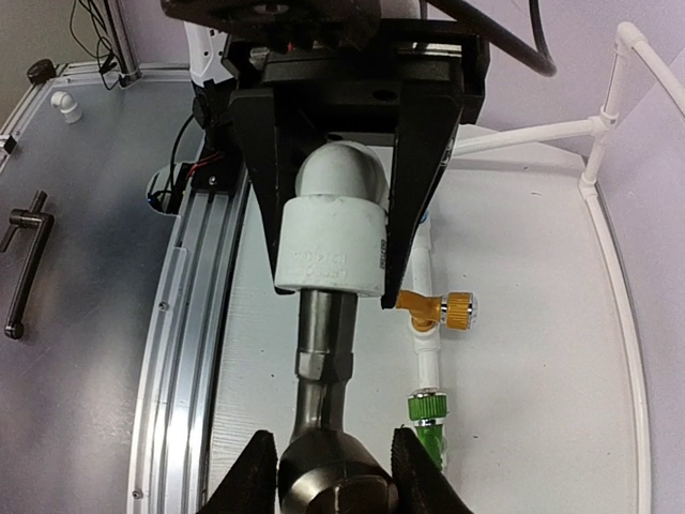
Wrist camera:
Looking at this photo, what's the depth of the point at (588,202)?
63.4 cm.
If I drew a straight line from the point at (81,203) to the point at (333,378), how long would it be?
56.2 cm.
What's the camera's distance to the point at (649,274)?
54.5 cm.
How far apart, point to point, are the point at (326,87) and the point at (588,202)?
74.1 cm.
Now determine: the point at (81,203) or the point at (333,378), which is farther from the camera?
The point at (81,203).
